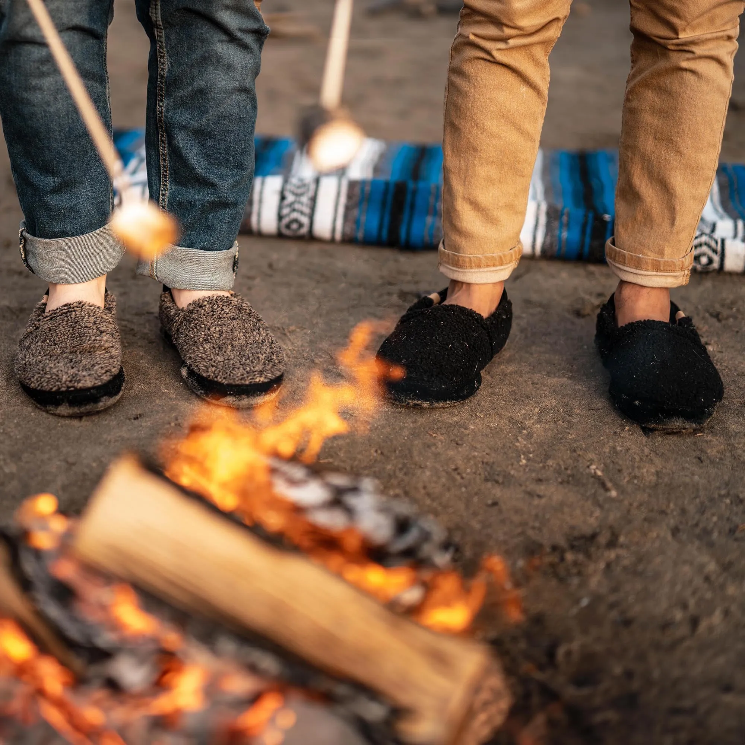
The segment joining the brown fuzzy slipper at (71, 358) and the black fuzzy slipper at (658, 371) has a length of 605mm.
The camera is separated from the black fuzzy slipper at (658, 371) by 1165mm.
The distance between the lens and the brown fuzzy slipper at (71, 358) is 1152mm.
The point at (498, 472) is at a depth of 1120mm.
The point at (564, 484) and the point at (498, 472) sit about 65mm from each other.
